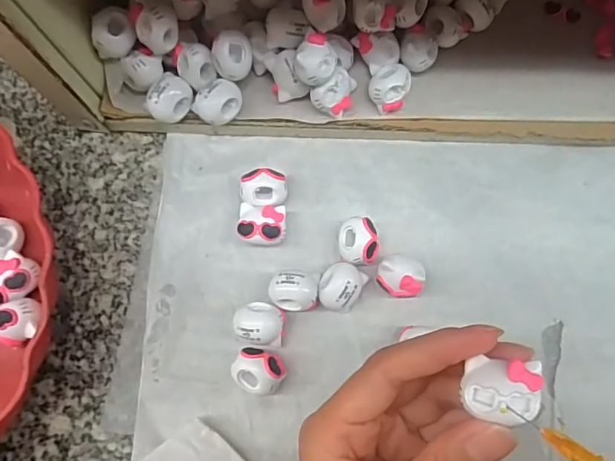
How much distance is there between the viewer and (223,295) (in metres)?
0.27

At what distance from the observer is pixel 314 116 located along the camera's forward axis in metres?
0.28

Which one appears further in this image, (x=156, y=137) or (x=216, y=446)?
(x=156, y=137)

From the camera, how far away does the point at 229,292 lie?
10.73 inches

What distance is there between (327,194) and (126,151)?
12.3 cm

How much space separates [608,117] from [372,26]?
14.6 centimetres

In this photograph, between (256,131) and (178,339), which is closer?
(178,339)

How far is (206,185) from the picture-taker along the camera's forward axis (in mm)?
285

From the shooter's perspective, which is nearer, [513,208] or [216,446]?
[216,446]

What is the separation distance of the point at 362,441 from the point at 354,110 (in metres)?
0.18

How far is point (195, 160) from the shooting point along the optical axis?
0.961ft

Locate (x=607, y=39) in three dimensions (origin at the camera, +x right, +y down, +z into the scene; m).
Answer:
(0.182, -0.116, 0.281)

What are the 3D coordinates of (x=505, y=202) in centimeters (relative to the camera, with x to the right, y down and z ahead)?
(11.4, -1.6, 27.2)

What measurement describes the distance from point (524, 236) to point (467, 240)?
3.4 centimetres

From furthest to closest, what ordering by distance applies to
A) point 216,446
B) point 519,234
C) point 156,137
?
point 156,137
point 519,234
point 216,446

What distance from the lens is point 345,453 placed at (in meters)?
0.17

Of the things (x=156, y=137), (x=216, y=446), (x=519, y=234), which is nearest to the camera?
(x=216, y=446)

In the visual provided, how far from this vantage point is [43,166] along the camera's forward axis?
0.999ft

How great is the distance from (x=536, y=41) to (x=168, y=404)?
0.29m

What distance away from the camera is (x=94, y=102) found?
0.28 metres

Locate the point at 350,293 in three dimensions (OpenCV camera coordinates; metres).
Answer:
(0.023, 0.032, 0.249)

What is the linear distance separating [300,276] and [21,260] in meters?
0.14

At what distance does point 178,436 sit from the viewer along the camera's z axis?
24.1 cm
